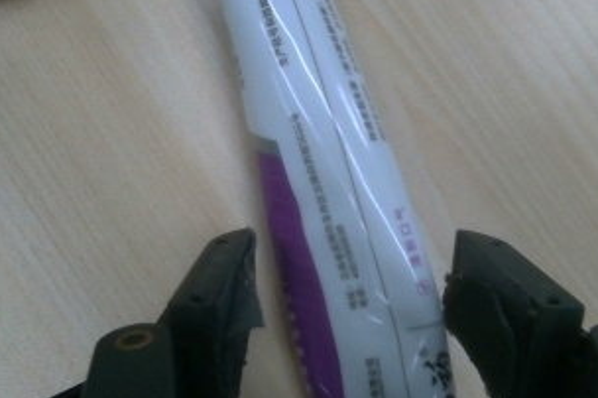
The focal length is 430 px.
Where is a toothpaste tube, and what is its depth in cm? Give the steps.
Pixel: (358, 286)
Edges: (276, 247), (414, 216)
Size in the image = sqrt((414 - 276)^2 + (247 - 216)^2) = 141 px
Physical size: about 3.4 cm
Depth = focal length * physical size / size in the image = 430 * 3.4 / 141 = 10.4 cm
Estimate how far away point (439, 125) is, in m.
0.134
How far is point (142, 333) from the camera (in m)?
0.064
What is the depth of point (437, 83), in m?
0.135
